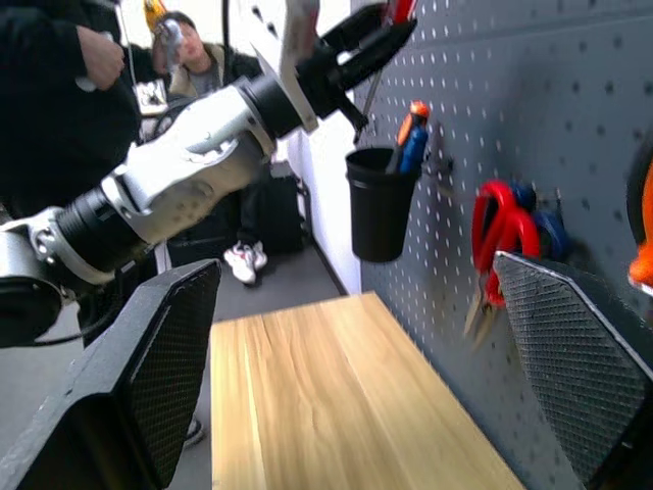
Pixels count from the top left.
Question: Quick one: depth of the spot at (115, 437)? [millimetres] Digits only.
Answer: 61

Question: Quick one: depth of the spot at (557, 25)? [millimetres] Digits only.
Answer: 264

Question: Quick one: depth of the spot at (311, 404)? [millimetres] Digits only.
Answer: 507

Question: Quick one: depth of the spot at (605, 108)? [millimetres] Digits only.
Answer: 242

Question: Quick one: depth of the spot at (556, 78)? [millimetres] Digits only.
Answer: 272

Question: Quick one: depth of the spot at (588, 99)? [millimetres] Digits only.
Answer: 252

